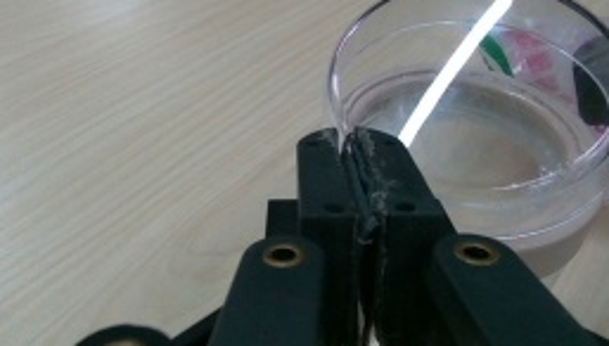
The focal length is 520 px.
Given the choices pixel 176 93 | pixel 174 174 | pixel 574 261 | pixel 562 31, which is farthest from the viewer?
pixel 176 93

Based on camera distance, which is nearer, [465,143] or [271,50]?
[465,143]

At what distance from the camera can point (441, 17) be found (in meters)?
0.147

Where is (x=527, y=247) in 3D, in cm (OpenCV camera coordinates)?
(4.3, 1.4, 10.0)

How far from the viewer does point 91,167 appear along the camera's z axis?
27.0 cm

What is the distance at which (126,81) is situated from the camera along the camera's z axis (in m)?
0.326

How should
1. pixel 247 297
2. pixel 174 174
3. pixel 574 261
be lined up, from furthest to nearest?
pixel 174 174 → pixel 574 261 → pixel 247 297

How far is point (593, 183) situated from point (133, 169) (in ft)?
0.729

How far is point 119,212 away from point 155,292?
51mm

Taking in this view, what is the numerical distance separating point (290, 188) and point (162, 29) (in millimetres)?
189

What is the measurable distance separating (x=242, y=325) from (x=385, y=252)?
0.027 meters

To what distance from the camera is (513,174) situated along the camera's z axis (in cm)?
13.2

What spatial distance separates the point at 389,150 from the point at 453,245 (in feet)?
0.097

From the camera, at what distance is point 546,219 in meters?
0.101

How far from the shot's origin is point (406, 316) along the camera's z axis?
0.262 feet

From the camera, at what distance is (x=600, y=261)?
22.8 cm

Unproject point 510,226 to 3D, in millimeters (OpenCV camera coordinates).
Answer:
(40, 10, 100)

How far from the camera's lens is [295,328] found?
0.059 metres

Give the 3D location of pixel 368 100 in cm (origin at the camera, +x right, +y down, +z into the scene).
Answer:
(1.8, -2.1, 14.6)

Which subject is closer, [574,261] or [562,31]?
[562,31]

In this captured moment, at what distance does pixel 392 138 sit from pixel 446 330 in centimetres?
4.6

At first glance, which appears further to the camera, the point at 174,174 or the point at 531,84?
the point at 174,174

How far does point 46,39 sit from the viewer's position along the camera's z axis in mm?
364
